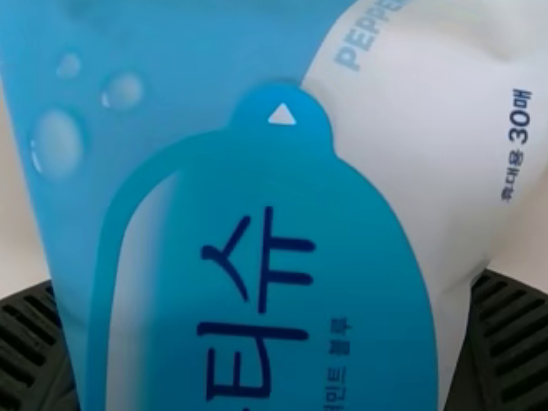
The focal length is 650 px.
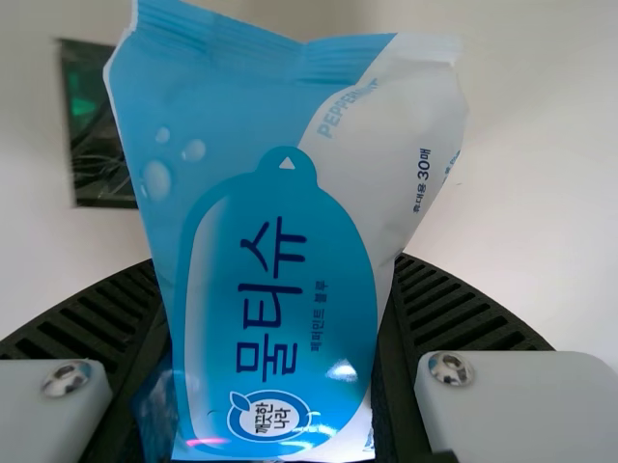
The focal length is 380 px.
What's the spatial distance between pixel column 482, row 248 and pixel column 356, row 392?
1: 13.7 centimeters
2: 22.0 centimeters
1
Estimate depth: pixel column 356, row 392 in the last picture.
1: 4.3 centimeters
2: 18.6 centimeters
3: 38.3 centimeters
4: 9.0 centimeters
4
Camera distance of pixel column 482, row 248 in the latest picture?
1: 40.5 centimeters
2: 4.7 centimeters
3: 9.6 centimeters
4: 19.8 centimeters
4
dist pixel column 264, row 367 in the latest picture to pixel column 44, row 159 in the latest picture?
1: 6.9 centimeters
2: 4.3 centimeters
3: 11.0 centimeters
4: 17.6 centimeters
3
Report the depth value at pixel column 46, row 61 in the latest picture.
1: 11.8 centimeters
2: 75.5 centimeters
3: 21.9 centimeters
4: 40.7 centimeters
1
